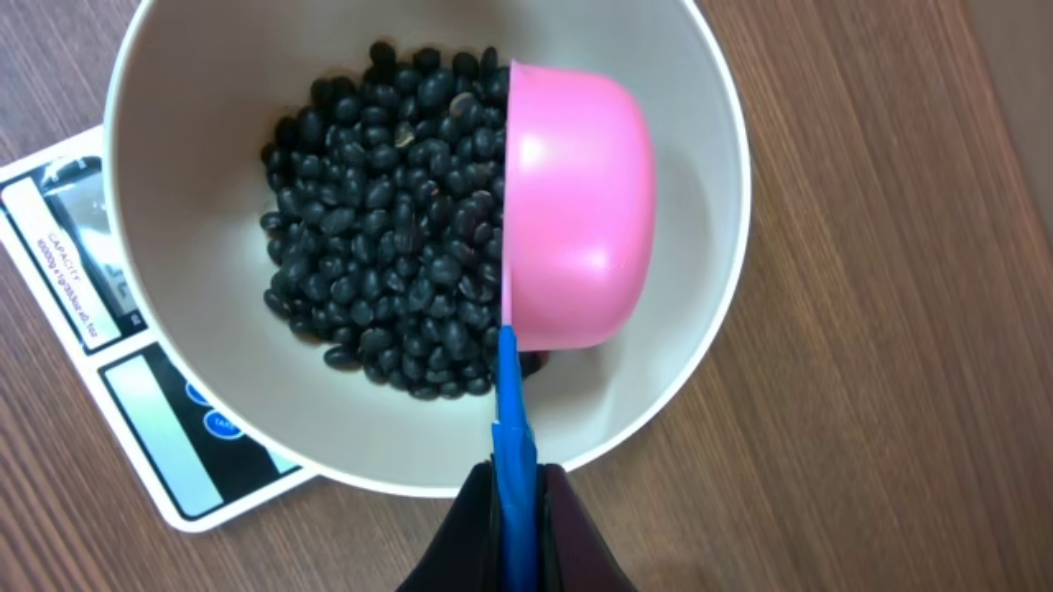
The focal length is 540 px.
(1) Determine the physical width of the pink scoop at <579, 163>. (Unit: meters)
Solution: About 0.037 m
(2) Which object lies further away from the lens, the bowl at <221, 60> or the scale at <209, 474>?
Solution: The scale
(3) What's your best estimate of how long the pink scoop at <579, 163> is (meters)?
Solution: About 0.073 m
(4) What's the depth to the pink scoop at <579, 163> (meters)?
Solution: About 0.128 m
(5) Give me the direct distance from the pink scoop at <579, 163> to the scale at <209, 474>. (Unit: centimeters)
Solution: About 18.2 cm
